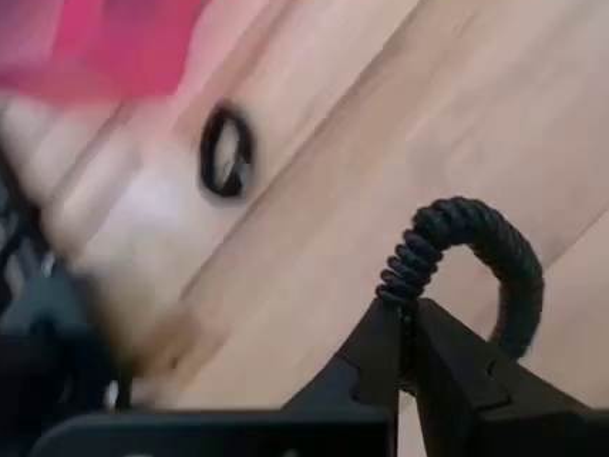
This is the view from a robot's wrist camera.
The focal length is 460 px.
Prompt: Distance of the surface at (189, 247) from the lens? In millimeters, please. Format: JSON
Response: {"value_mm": 293}

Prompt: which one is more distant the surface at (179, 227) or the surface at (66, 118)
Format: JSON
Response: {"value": "surface at (66, 118)"}

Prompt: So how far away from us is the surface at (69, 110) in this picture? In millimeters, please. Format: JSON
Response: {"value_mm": 391}

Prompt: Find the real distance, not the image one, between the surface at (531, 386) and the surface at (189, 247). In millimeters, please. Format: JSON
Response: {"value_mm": 254}

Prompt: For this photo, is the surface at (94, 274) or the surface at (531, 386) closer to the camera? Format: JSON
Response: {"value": "surface at (531, 386)"}

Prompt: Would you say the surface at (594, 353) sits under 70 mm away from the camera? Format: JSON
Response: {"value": false}

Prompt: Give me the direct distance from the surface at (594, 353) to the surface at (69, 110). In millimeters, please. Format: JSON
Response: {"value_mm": 399}

